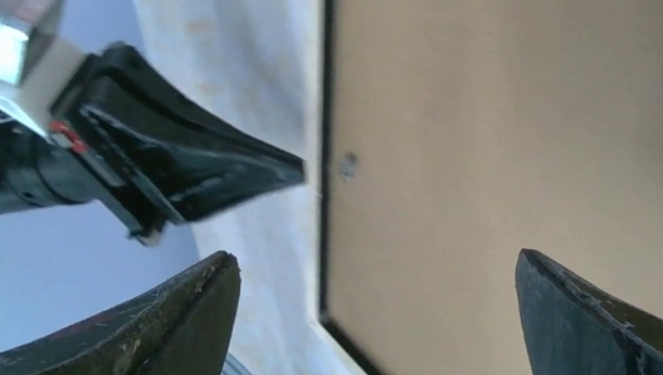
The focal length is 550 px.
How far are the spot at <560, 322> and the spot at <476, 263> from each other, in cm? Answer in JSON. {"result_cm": 13.7}
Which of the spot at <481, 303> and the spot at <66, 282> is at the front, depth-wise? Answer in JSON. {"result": "spot at <481, 303>"}
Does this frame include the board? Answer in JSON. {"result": true}
